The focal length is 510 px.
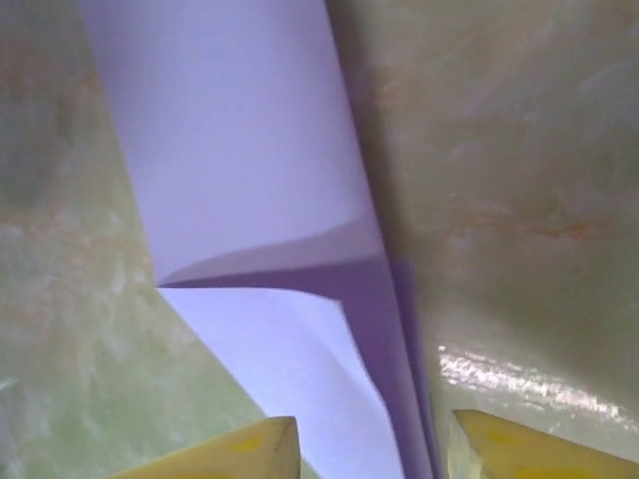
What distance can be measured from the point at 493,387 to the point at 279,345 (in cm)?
6.5

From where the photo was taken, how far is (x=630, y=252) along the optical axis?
3.64 inches

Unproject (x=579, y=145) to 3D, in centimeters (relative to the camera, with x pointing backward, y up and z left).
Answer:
(-9.5, 1.8, -5.0)

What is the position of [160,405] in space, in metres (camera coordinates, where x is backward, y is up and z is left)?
(-0.201, -0.064, 0.060)

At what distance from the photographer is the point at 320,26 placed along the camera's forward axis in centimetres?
12.7

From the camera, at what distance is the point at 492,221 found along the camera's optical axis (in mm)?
108

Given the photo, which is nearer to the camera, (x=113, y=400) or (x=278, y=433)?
(x=278, y=433)

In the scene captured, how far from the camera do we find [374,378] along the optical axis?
134mm

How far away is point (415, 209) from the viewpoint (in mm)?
119

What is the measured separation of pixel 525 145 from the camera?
0.332 feet

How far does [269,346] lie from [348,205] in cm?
5.4

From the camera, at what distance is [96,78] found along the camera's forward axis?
0.189 m

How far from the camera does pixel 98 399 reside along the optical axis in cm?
23.0

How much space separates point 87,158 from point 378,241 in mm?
130

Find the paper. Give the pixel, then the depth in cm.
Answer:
(235, 142), 15.2 cm

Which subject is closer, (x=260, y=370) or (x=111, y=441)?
(x=260, y=370)

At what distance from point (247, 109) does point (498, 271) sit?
0.082 m

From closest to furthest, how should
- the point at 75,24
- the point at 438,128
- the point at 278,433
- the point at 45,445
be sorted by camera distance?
the point at 278,433
the point at 438,128
the point at 75,24
the point at 45,445
